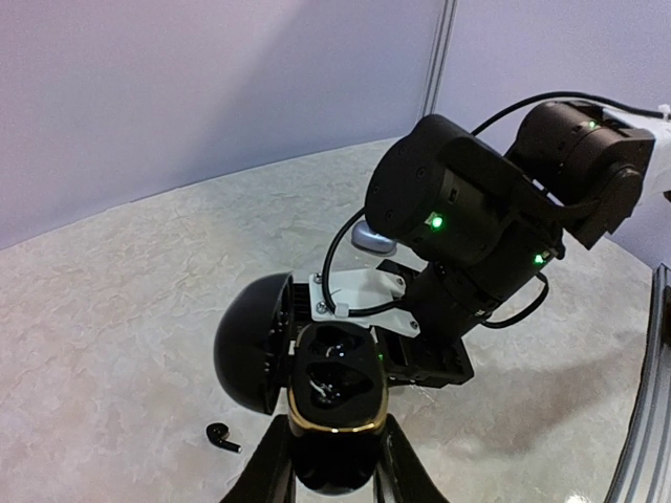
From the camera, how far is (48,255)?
38.1cm

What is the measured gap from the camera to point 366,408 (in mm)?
69

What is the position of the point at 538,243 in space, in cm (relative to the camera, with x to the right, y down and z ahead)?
(11.9, -0.2, 18.4)

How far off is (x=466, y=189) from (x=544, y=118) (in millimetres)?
84

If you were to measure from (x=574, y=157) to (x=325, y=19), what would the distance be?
58.5 cm

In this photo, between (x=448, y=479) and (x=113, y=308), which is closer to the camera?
(x=448, y=479)

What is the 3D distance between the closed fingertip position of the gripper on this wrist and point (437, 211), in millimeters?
108

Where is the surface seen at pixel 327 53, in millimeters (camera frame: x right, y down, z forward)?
(-11, -378, 633)

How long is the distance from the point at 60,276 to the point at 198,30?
40.1 cm

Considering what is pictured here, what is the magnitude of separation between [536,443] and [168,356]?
1.187 ft

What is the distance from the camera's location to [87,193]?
0.462 metres

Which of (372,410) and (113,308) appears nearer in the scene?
(372,410)

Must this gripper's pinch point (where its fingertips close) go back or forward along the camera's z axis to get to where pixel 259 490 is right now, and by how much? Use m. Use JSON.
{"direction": "back", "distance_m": 0.034}

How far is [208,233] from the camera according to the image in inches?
18.41

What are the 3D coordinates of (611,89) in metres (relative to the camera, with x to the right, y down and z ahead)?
(0.596, -0.336, 0.551)

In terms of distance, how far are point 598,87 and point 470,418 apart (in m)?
0.733

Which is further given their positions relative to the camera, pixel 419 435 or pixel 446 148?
pixel 419 435

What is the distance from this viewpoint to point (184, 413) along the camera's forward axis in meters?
0.263

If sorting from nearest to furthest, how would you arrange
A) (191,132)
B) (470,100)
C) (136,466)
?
(136,466)
(191,132)
(470,100)

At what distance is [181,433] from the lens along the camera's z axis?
248 millimetres

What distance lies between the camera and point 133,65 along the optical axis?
413 mm

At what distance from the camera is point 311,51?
0.606m

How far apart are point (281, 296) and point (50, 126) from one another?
1.663 feet

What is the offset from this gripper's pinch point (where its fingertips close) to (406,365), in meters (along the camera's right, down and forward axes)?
(0.047, 0.024, 0.127)

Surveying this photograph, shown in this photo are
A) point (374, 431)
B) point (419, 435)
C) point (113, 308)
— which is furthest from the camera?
point (113, 308)

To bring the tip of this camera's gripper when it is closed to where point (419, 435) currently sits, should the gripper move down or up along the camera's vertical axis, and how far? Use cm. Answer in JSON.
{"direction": "down", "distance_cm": 11.1}

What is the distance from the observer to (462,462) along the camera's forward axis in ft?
0.830
